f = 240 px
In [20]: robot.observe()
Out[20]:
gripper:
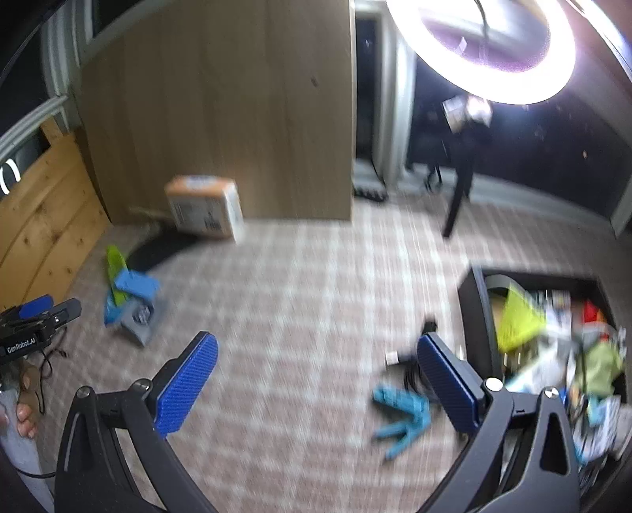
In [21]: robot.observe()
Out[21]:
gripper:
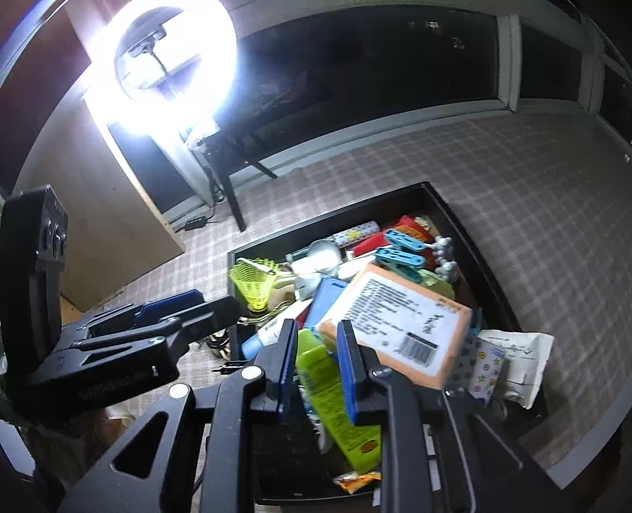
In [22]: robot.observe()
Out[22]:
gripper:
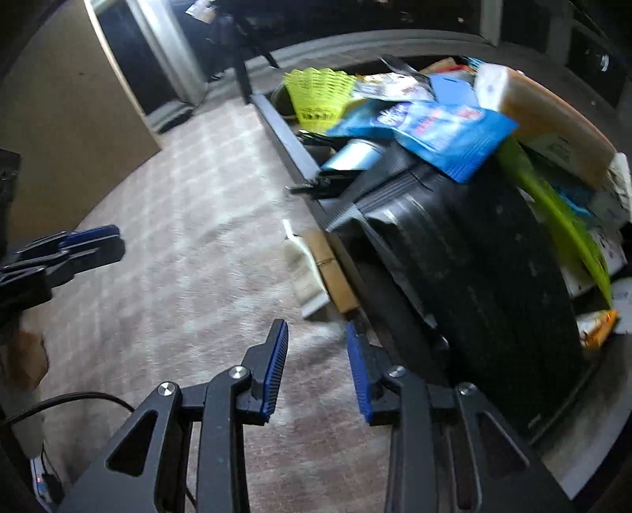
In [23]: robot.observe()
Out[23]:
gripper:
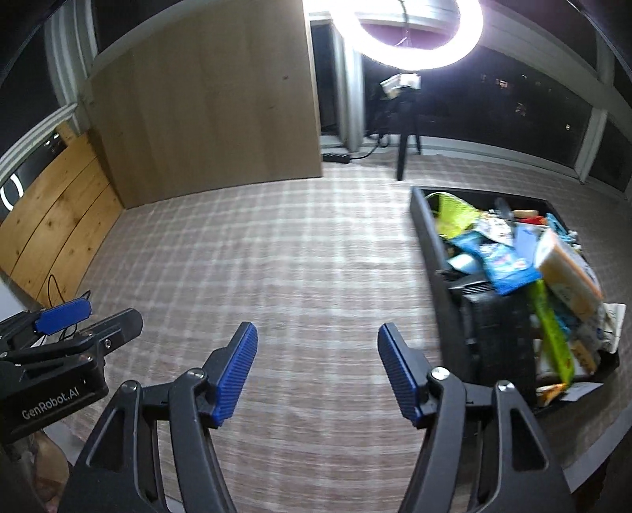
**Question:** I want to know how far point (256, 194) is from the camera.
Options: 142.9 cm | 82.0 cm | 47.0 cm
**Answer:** 47.0 cm

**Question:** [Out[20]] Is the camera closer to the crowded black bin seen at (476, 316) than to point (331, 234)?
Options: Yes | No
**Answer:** Yes

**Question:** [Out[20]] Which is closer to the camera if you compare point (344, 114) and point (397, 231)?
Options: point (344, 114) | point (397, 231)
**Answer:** point (344, 114)

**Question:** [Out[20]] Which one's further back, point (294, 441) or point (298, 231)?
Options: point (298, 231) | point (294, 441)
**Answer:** point (298, 231)

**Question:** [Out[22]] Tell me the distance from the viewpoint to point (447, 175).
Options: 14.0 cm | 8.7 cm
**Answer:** 8.7 cm

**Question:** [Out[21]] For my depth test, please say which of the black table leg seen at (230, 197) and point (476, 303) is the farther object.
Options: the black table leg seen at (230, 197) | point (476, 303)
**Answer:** the black table leg seen at (230, 197)

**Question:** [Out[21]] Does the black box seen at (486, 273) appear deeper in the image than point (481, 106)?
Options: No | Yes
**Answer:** No

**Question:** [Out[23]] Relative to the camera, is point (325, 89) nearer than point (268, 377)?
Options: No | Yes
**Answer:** No

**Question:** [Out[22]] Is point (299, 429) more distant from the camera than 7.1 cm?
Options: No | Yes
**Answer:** Yes

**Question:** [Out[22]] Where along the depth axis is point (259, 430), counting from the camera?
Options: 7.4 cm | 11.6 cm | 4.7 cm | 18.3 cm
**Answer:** 11.6 cm

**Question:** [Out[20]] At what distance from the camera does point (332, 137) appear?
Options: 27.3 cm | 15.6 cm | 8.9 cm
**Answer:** 27.3 cm

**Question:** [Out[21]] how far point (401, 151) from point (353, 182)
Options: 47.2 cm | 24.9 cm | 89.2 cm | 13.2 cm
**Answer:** 13.2 cm

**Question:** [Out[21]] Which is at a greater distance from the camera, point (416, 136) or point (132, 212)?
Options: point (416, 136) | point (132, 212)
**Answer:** point (416, 136)

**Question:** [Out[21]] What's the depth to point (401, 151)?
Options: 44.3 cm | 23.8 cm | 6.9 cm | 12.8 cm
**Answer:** 44.3 cm

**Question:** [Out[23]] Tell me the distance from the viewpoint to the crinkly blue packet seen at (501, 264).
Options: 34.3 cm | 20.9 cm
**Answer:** 20.9 cm

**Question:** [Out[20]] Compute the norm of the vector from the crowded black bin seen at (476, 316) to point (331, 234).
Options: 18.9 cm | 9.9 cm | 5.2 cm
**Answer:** 18.9 cm

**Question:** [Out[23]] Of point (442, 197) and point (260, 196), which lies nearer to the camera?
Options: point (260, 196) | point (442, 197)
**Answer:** point (442, 197)

